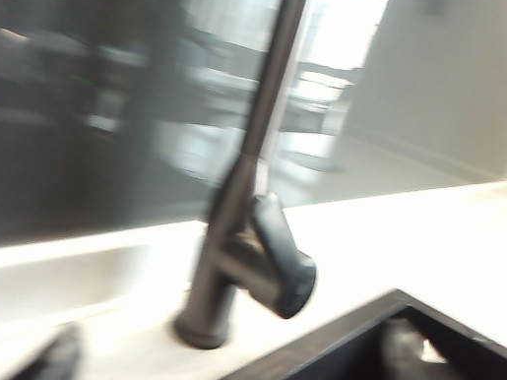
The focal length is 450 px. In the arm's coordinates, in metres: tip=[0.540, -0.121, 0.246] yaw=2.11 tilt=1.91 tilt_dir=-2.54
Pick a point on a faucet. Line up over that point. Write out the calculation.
Faucet: at (249, 252)
Where the gripper would land: below the image
Offset right in the image: about -0.001 m
Offset up in the image: about 0.192 m
Image right, in the arm's axes = (cos(yaw), sin(yaw)) = (cos(2.11), sin(2.11)) = (-0.513, 0.858)
Image up, in the arm's axes = (-sin(yaw), cos(yaw)) = (-0.858, -0.513)
Move = offset right * image right + offset up * image up = -0.001 * (-0.513, 0.858) + 0.192 * (-0.858, -0.513) = (-0.164, -0.099) m
New position = tip + move = (0.540, -0.121) + (-0.164, -0.099) = (0.376, -0.220) m
Distance to move = sqrt((-0.164)^2 + (-0.099)^2) = 0.192 m
Lined up already (within 0.02 m)? 0.192 >= 0.02, so no
